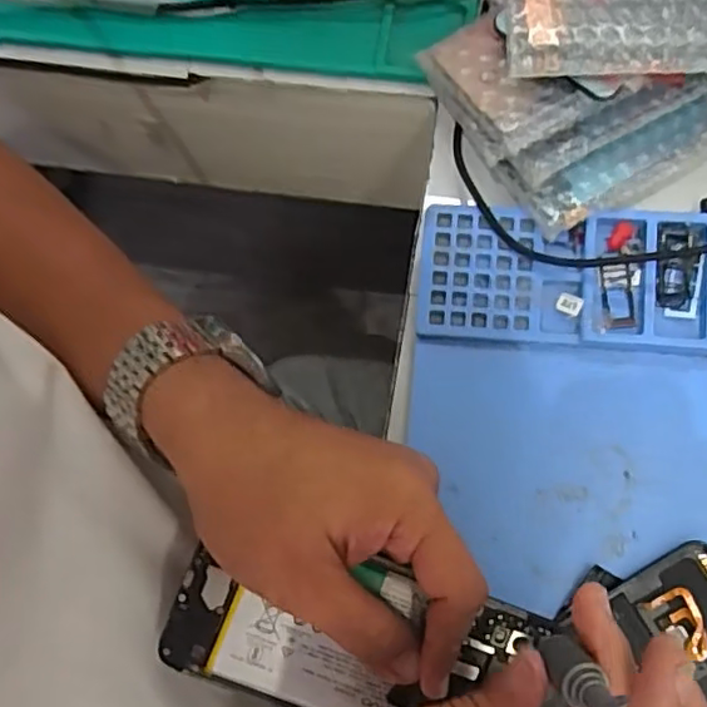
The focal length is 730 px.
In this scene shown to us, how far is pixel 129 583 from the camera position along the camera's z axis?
11.90 inches

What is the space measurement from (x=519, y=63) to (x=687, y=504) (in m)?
0.223

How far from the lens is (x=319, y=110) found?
1.484ft

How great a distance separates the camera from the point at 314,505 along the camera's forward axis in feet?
0.848

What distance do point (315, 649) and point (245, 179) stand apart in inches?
13.72

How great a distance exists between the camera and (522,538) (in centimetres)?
32.3

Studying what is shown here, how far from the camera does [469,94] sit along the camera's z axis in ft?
1.250

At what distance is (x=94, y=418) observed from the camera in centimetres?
31.8

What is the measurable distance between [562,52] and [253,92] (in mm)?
182

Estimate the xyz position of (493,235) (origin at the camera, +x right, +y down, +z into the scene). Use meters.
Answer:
(0.073, -0.056, 0.376)

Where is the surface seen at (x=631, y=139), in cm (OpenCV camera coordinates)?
(14.2, -10.3, 37.3)

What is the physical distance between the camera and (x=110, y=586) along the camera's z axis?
293mm

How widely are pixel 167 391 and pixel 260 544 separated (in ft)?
0.240

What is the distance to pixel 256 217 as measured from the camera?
1.212 metres

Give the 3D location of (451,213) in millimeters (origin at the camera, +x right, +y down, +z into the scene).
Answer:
(53, -66, 383)

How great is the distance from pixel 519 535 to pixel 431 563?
82 mm

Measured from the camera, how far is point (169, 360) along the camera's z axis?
300 millimetres

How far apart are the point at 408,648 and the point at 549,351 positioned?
0.161 metres
